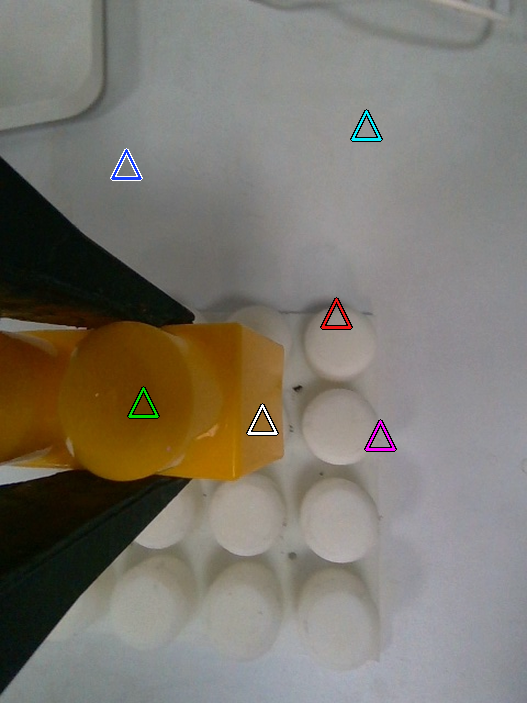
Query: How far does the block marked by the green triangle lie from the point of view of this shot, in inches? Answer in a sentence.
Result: I'd estimate 2.8 in.
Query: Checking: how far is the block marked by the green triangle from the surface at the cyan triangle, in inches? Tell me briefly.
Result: Around 7.5 in.
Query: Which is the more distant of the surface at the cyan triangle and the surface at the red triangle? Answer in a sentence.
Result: The farther one is the surface at the cyan triangle.
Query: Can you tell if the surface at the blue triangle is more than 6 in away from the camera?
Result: Yes
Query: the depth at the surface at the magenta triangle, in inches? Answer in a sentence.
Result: It's roughly 6.8 in from the lens.
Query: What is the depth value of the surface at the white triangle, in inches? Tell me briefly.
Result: Approximately 4.0 in.
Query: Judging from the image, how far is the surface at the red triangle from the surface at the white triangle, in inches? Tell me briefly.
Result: Around 3.0 in, point to point.
